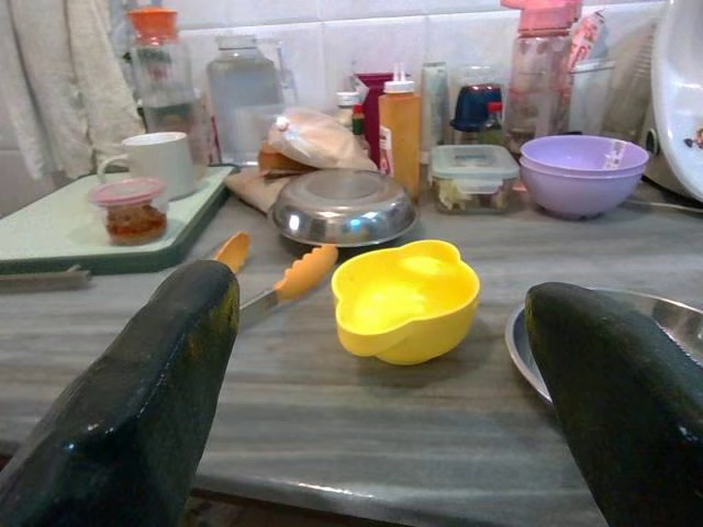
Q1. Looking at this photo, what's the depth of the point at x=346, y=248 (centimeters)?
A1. around 49.2 cm

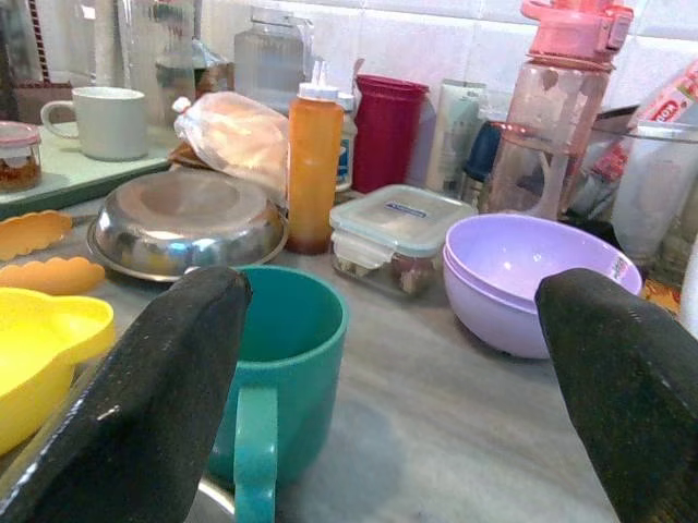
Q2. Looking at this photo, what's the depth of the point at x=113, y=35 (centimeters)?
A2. around 72.0 cm

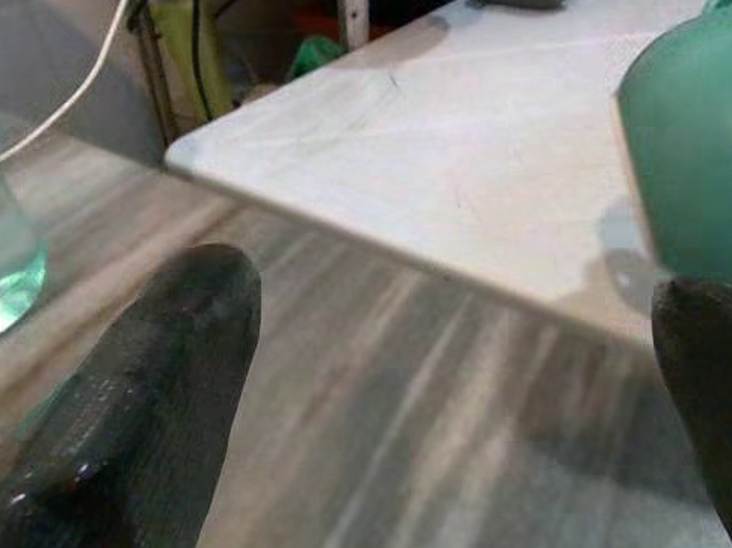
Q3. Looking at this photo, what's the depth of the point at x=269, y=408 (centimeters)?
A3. around 19.6 cm

